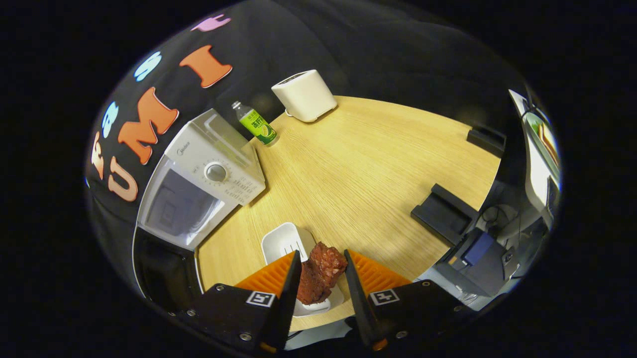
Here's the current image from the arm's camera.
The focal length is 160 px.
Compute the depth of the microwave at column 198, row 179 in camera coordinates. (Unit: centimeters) 26.0 cm.
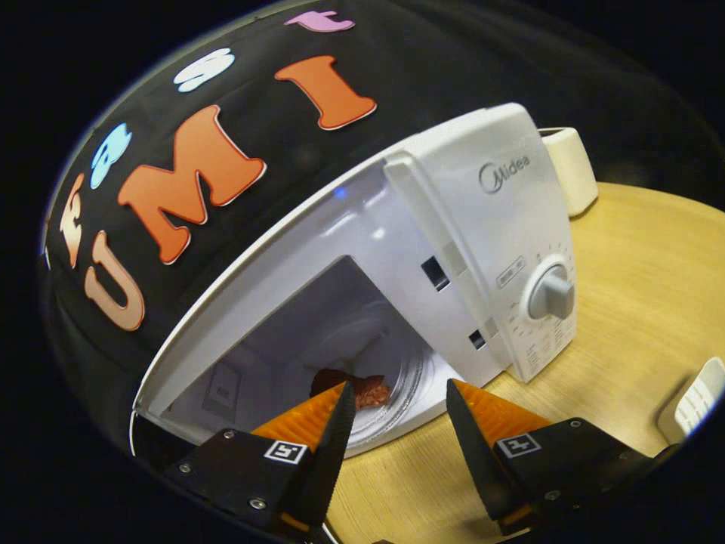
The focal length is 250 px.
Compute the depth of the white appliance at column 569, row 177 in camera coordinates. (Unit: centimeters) 22.9 cm.
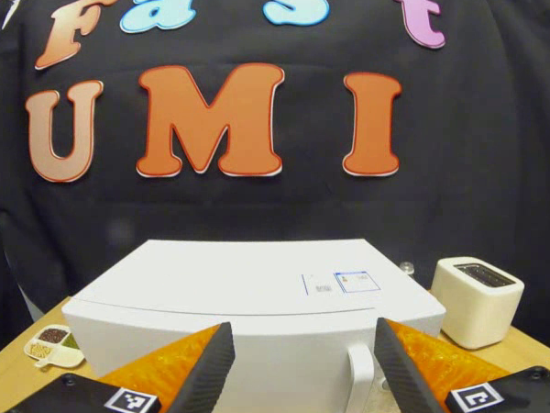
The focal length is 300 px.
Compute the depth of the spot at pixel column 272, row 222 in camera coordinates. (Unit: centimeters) 73.4 cm.
